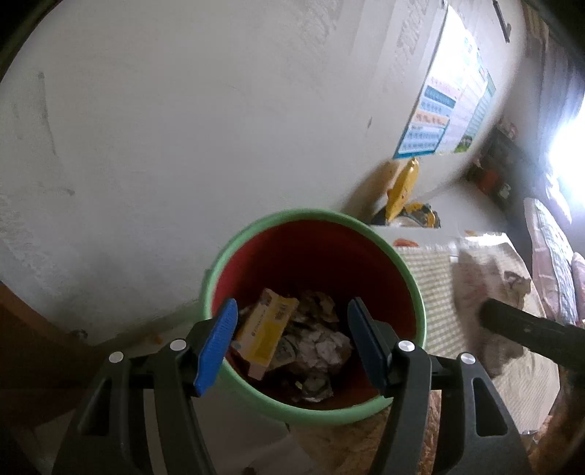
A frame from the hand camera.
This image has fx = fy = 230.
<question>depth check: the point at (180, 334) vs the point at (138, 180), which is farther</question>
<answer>The point at (180, 334) is deeper.</answer>
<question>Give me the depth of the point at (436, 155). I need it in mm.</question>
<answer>Approximately 848 mm.</answer>
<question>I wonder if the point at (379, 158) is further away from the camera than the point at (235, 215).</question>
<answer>Yes.</answer>
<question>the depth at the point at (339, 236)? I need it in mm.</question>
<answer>Somewhere near 294 mm.</answer>
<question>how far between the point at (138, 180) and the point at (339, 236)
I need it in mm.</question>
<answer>They're about 295 mm apart.</answer>
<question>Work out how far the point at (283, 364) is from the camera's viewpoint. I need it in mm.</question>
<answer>It's 296 mm away.</answer>
